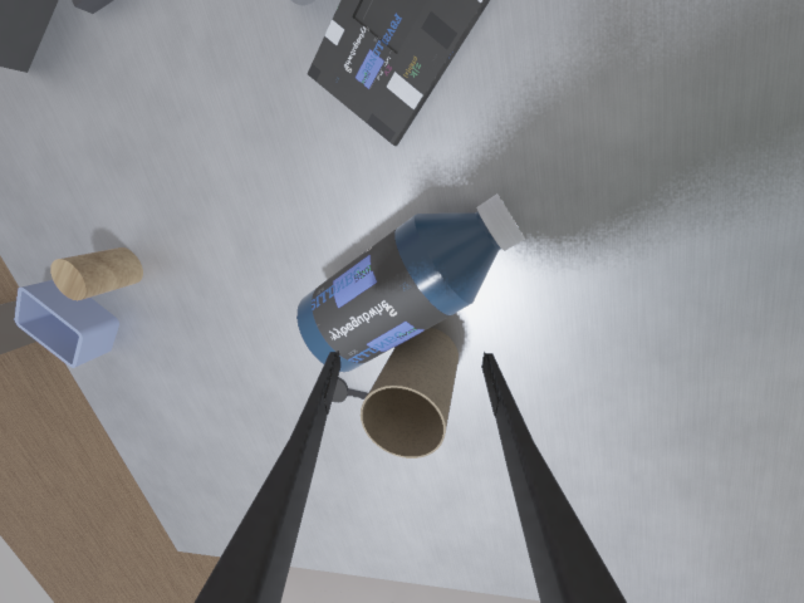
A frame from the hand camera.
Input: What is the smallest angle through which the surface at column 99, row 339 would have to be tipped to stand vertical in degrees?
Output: about 0°
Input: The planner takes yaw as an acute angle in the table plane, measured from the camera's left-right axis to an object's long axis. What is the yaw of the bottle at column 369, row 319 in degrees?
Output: about 36°
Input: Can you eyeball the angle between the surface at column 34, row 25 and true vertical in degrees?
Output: about 0°
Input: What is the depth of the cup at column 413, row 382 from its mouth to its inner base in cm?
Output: about 8 centimetres
